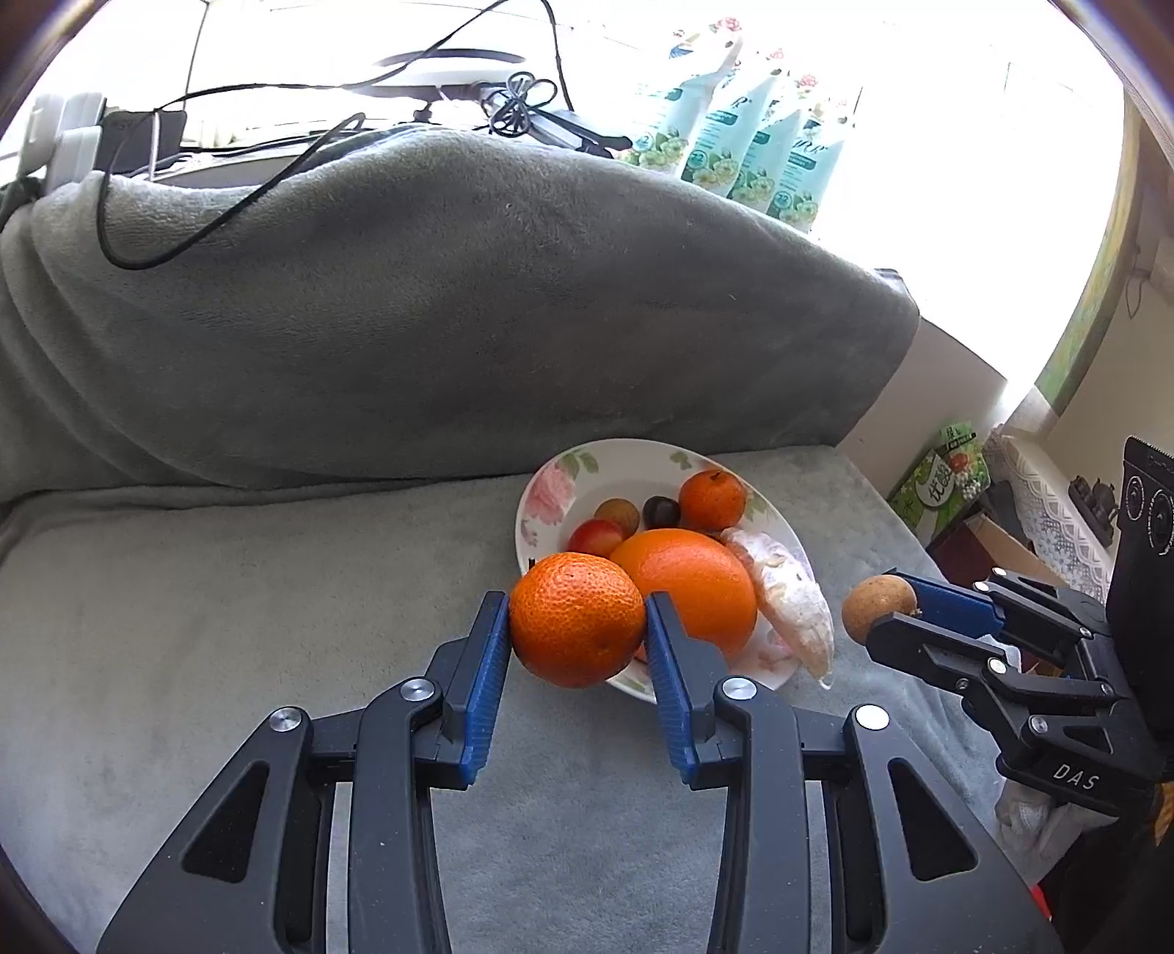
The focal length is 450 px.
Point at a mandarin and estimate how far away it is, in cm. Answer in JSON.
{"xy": [577, 618], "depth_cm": 10.2}
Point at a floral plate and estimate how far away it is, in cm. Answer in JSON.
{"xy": [547, 500], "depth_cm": 24.4}
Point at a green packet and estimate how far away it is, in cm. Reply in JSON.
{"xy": [943, 478], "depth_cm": 57.6}
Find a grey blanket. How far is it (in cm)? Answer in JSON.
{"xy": [221, 624], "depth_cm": 16.0}
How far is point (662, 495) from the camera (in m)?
0.277
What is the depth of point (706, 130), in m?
0.333
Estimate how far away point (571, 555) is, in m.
0.117
